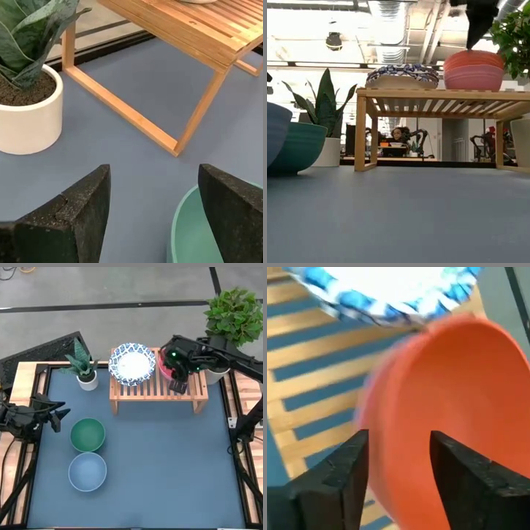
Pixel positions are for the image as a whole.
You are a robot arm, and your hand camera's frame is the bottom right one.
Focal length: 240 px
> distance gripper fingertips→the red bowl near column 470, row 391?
11.2 centimeters
